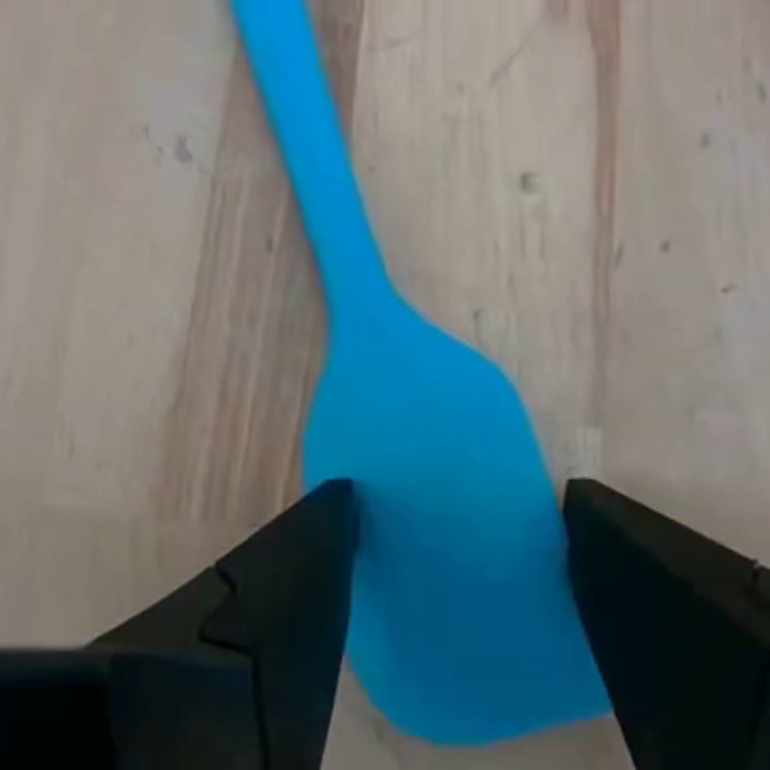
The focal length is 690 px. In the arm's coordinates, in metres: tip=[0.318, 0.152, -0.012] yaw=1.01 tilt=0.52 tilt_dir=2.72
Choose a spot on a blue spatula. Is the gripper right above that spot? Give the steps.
Blue spatula: at (437, 482)
Where the gripper would land: (455, 504)
Gap right in the picture ≈ -0.002 m
Gap up in the picture ≈ 0.003 m
Picture right, in the arm's axes = (cos(yaw), sin(yaw)) = (cos(1.01), sin(1.01)) = (0.532, 0.847)
Picture up, in the arm's axes = (-sin(yaw), cos(yaw)) = (-0.847, 0.532)
Move = gap right × picture right + gap up × picture up = -0.002 × (0.532, 0.847) + 0.003 × (-0.847, 0.532) = (-0.004, 0.000) m
Goal = tip + move = (0.318, 0.152) + (-0.004, 0.000) = (0.314, 0.152) m
Length of the move = √((-0.004)² + 0.000²) = 0.004 m
Lined up (within 0.02 m)? 0.004 < 0.02, so yes
